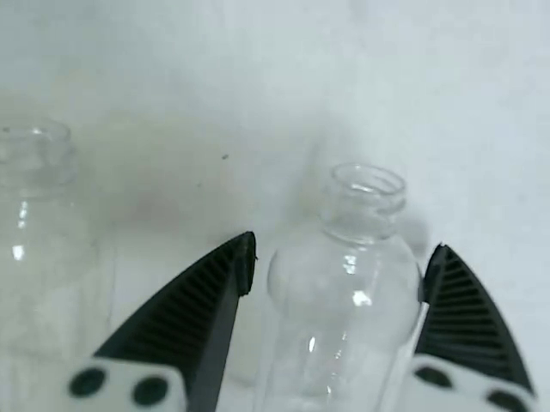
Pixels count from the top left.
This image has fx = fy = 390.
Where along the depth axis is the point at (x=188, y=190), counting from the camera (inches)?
~4.9 inches
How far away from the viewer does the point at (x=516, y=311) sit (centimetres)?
~13.5 centimetres
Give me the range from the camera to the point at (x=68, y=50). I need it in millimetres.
~107 millimetres
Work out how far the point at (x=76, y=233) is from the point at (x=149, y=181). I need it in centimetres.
~3.4 centimetres
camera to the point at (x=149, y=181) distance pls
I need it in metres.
~0.123 metres
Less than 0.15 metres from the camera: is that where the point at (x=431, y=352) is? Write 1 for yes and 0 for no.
1
